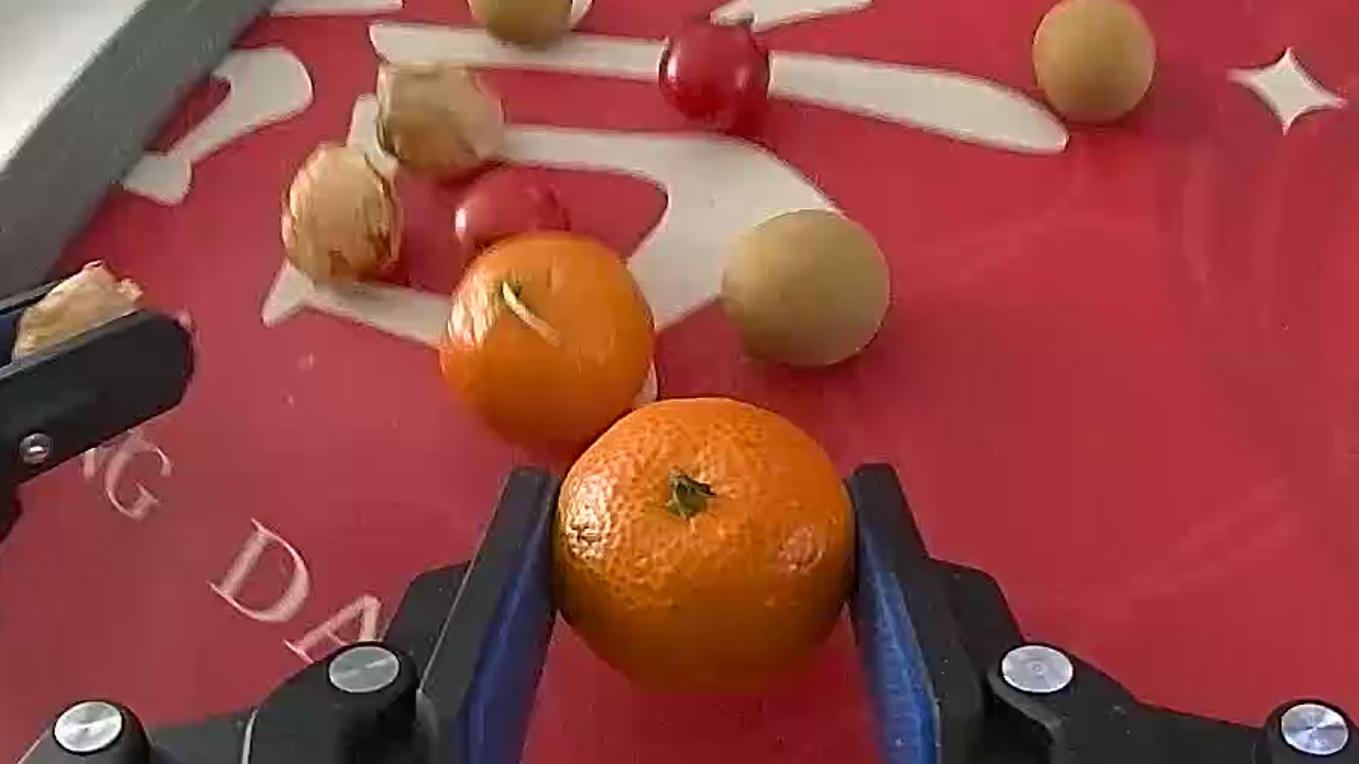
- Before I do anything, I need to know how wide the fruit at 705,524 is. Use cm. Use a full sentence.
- The fruit at 705,524 is roughly 3.4 centimeters across.
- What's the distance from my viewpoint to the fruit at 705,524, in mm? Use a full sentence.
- Relative to the camera, the fruit at 705,524 sits at a depth of 97 millimeters.
